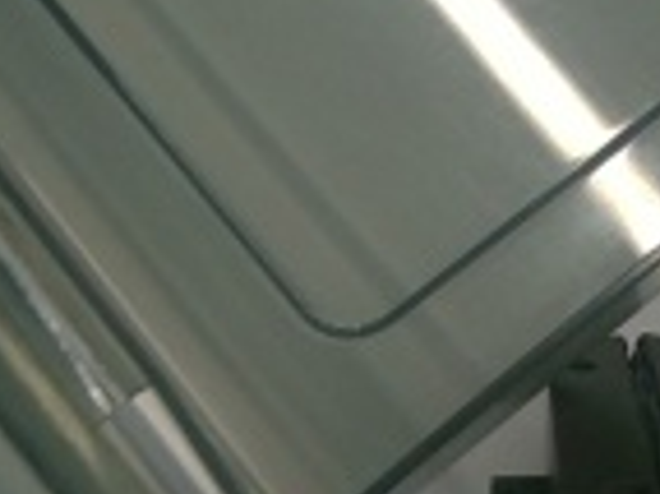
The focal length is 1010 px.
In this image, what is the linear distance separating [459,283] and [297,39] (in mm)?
38

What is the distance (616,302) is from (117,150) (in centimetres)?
6.2

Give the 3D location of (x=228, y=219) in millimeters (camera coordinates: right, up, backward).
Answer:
(-11, 3, -124)

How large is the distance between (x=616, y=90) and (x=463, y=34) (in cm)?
2.1

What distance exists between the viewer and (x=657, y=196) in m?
0.12

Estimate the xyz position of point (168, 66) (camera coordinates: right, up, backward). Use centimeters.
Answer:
(-1.9, 2.2, -13.3)

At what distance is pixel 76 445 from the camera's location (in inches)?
4.57

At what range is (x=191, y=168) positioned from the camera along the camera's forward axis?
0.13 meters

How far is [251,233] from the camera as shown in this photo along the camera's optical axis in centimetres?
12.3

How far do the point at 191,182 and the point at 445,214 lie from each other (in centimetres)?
3.0

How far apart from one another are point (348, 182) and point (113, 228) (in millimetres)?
28

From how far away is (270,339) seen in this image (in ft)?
0.39

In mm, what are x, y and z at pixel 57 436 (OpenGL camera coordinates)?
(-29, -21, -117)

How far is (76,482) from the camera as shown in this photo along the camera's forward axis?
0.376 feet

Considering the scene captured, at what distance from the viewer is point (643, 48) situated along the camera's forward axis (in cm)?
12.6

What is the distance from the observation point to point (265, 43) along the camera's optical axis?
0.436 ft

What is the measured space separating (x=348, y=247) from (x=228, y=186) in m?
0.02

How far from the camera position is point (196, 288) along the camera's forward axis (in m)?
0.12
